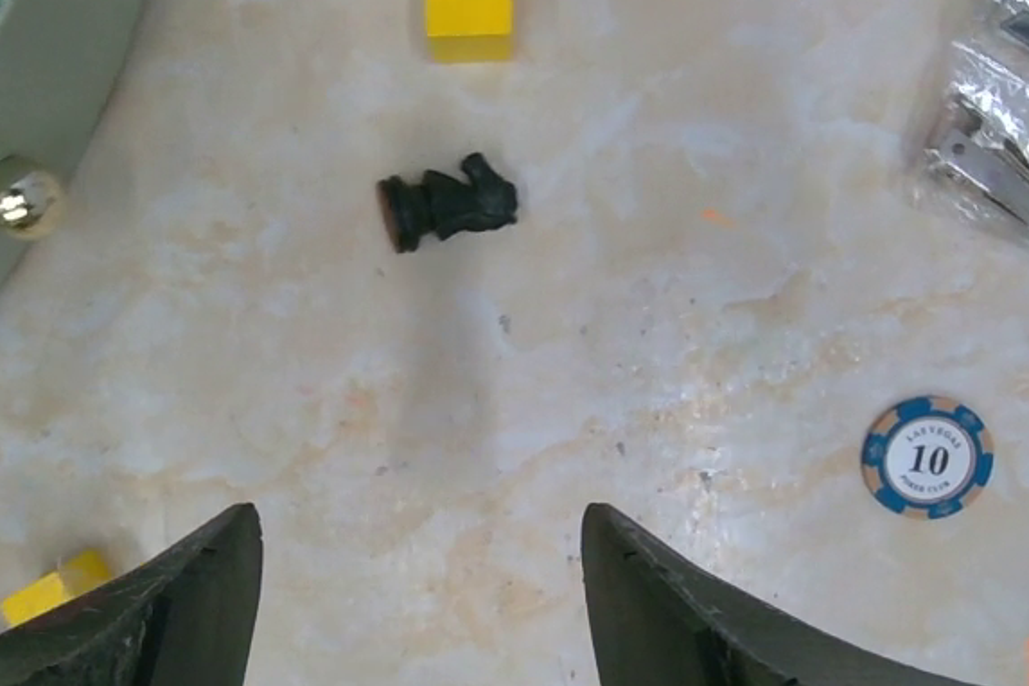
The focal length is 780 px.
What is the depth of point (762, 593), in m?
0.261
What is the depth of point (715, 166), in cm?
24.5
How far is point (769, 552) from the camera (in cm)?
25.9
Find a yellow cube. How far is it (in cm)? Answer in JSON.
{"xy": [476, 45], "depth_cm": 23.2}
